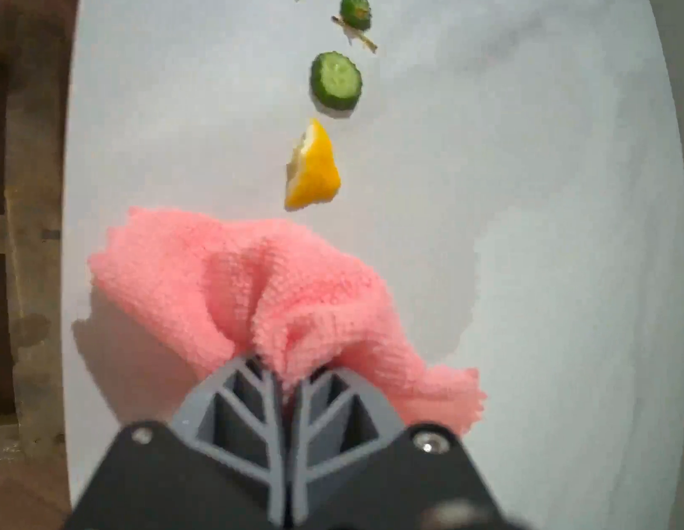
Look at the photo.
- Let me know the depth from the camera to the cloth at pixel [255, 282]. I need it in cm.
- 11.5 centimetres
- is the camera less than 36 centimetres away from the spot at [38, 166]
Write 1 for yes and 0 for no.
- 0
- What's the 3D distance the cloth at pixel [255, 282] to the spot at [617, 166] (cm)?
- 44.5 centimetres
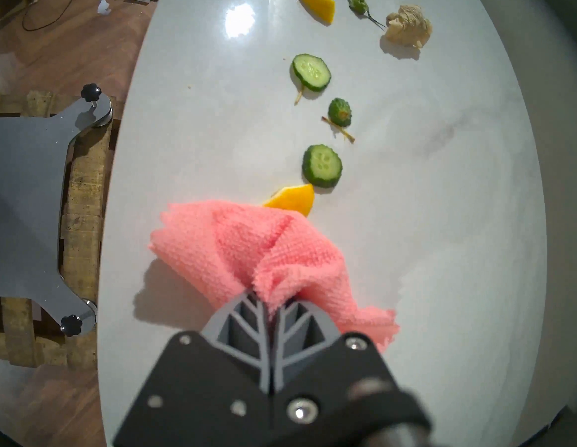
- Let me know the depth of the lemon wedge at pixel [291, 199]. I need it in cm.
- 13.7 centimetres
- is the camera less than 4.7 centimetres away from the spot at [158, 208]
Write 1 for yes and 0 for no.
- 0
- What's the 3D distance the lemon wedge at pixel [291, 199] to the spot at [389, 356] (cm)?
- 14.3 centimetres
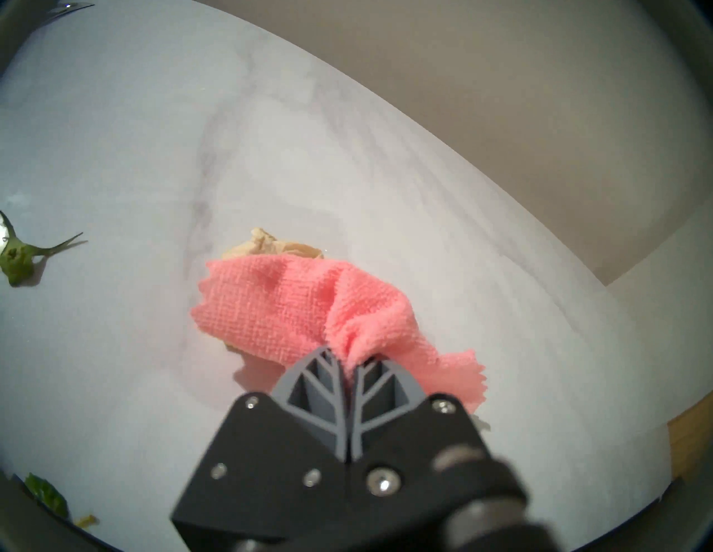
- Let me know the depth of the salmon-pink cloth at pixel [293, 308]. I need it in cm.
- 11.7 centimetres
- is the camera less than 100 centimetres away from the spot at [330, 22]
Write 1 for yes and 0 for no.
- 1
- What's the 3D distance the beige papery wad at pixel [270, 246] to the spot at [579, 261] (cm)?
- 79.0 centimetres
